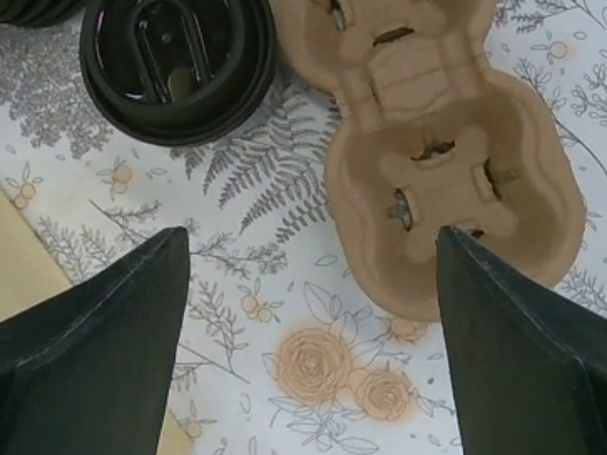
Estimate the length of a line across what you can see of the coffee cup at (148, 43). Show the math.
True span ≈ 8.3 cm
Opposite edges: (79, 43), (275, 43)
Apparent span = 275 − 79 = 196 px
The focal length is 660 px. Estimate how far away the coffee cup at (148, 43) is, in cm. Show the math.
Depth = focal length × true span ÷ apparent span = 660 × 8.3 ÷ 196 = 27.9 cm
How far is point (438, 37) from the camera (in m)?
0.307
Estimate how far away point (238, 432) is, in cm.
36.3
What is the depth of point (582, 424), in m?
0.066
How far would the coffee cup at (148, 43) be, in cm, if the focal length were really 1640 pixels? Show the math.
Depth = focal length × true span ÷ apparent span = 1640 × 8.3 ÷ 196 = 69.4 cm
